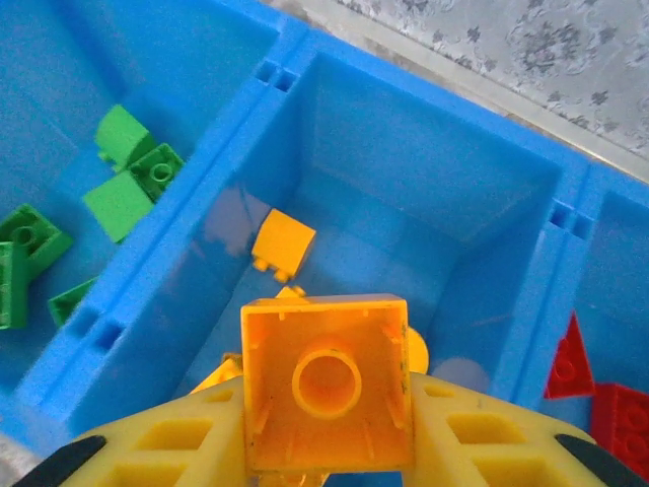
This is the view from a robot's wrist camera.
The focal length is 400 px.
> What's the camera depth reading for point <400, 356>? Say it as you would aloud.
eight centimetres
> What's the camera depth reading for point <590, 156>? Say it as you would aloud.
thirty-four centimetres
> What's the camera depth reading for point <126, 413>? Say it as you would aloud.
nineteen centimetres
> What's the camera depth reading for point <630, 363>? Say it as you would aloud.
twenty-seven centimetres
